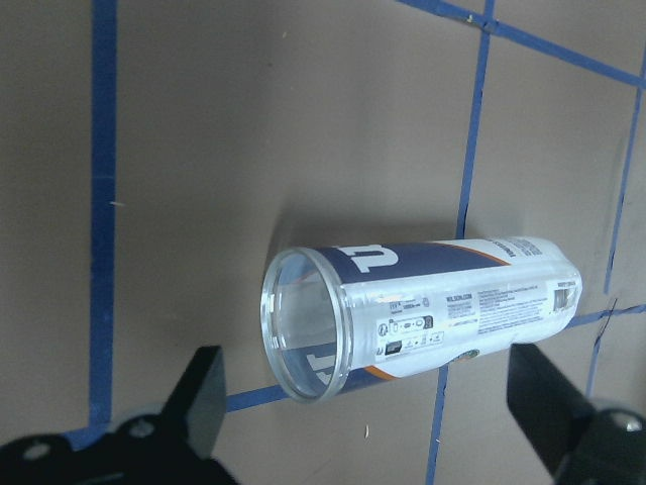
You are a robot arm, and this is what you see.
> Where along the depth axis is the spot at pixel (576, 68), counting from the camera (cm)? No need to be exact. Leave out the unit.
39
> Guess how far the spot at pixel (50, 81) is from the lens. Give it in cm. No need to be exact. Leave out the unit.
19
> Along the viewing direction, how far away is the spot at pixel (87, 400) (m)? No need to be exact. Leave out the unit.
0.22
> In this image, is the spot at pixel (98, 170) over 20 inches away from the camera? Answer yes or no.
no
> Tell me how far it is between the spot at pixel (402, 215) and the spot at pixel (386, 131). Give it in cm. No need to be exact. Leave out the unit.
6
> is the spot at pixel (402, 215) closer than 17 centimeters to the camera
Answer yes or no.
no
